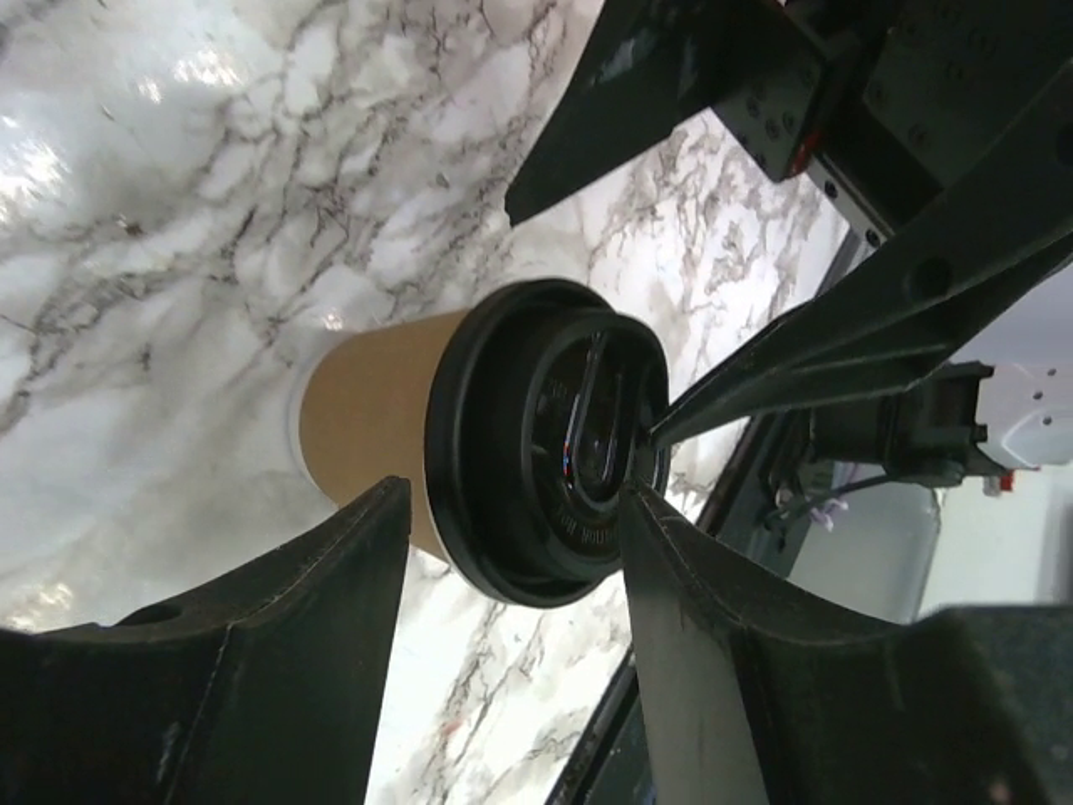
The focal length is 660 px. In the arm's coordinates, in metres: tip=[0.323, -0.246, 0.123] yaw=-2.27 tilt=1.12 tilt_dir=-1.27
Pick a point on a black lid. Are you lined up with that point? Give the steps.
Black lid: pixel (537, 445)
Spot straight below the gripper: (513, 493)
Error right in the picture ~ 0.005 m
Error up in the picture ~ 0.011 m
Picture right, in the arm's axes = (cos(yaw), sin(yaw)) = (cos(-2.27), sin(-2.27)) = (-0.644, -0.765)
Picture up, in the arm's axes = (-sin(yaw), cos(yaw)) = (0.765, -0.644)
Move = error right * picture right + error up * picture up = 0.005 * (-0.644, -0.765) + 0.011 * (0.765, -0.644) = (0.005, -0.011) m
Target = tip + move = (0.323, -0.246) + (0.005, -0.011) = (0.328, -0.257) m
Distance to move = sqrt(0.005**2 + (-0.011)**2) = 0.012 m
Lined up (within 0.02 m)? 0.012 < 0.02, so yes
